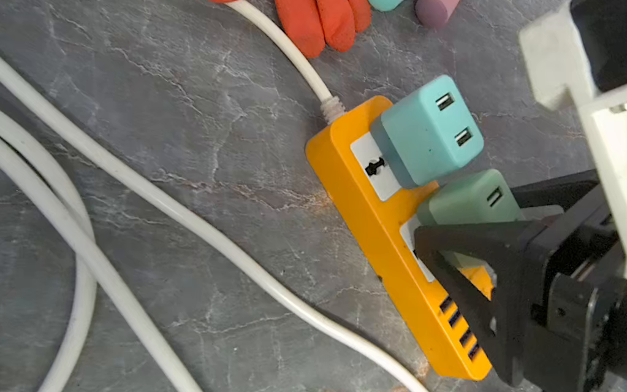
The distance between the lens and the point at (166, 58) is 22.0 cm.
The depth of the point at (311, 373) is 21.5 cm.
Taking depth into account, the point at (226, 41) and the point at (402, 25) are 13.1 cm apart.
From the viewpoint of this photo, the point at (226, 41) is 23.4 cm away.
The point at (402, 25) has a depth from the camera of 29.3 cm.
